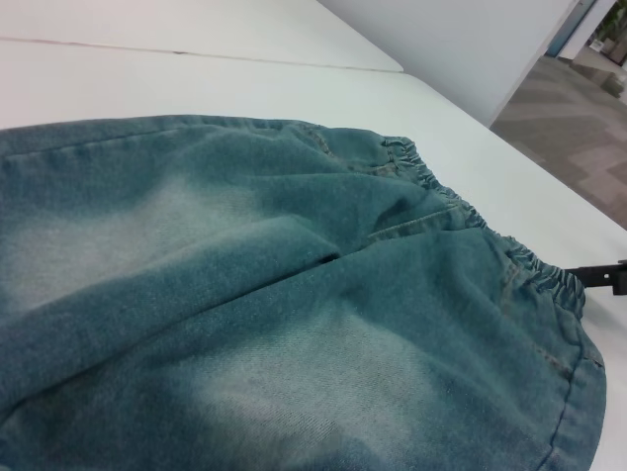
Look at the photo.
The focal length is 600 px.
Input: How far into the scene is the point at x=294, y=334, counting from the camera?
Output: 31.6 centimetres.
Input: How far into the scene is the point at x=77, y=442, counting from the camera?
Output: 21.7 centimetres.
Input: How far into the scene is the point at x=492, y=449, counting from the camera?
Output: 32.6 centimetres.
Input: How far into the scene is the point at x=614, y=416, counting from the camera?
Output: 41.9 centimetres.
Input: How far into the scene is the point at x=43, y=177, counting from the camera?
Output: 33.4 centimetres.
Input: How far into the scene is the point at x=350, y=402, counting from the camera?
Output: 30.5 centimetres.
